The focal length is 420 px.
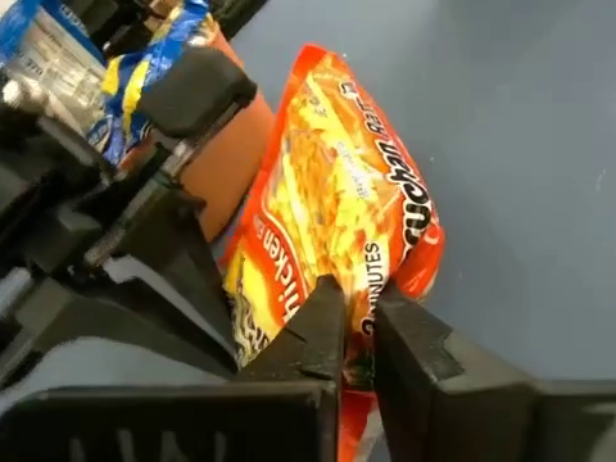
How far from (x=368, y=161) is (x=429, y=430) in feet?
0.224

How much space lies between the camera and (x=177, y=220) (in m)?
0.167

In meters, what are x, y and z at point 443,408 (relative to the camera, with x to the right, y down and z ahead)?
(0.019, 0.025, 0.057)

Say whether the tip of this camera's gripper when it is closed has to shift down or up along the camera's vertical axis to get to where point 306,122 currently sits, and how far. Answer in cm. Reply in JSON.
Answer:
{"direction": "up", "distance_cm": 5.1}

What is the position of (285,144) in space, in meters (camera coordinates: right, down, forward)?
(-0.007, -0.028, 0.137)

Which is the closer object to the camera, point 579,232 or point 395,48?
point 579,232

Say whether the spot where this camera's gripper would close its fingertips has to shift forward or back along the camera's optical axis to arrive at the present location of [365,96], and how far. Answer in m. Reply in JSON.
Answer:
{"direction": "forward", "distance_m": 0.022}

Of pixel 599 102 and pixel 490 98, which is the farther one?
pixel 490 98

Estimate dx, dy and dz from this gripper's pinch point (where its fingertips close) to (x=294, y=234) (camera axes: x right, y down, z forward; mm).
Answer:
(-18, -17, 16)

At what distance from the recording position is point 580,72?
16.8 cm

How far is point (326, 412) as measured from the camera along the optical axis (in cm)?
3.5

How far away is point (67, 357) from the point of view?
1.059ft

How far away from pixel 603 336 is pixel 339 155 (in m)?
0.089

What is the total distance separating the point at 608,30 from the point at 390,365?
182 millimetres

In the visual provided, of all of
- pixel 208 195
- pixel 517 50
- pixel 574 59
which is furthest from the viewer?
pixel 208 195

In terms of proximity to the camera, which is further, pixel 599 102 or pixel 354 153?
pixel 599 102

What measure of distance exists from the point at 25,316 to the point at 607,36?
0.258 m

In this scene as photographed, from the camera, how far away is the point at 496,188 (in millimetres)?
164

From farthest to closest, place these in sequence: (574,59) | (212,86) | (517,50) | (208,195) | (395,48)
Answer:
(395,48) > (208,195) > (517,50) > (574,59) > (212,86)

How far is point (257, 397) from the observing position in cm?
3.6

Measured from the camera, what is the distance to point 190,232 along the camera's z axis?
0.172 m

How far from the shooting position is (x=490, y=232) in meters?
0.154

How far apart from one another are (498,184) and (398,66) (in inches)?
5.15

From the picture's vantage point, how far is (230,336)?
17.3 cm

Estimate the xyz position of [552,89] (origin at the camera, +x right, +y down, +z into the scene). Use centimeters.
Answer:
(10.4, -6.0, 17.3)

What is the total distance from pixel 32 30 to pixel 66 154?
18.4 centimetres

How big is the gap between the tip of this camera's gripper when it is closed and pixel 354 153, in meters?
0.039
